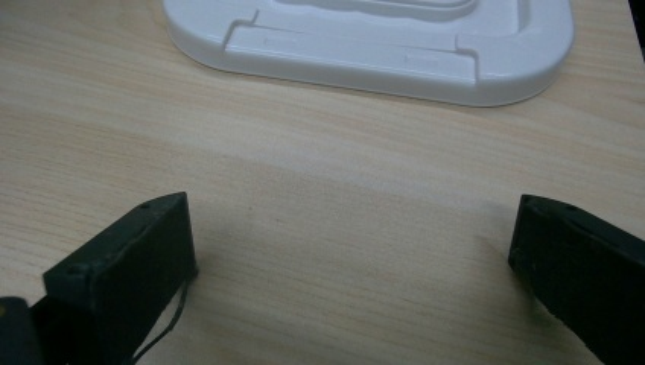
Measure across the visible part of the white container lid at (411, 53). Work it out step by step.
Real span ≈ 14.7 cm
Edges: (184, 53), (568, 53)
Span in pixels = 568 - 184 = 384 px
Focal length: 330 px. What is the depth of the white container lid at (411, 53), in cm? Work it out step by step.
Depth = focal length * real span / span in pixels = 330 * 14.7 / 384 = 12.6 cm
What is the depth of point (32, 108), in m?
0.124
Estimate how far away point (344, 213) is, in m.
0.104
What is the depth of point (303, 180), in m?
0.110
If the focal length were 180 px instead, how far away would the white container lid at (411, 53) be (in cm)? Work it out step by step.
Depth = focal length * real span / span in pixels = 180 * 14.7 / 384 = 6.9 cm
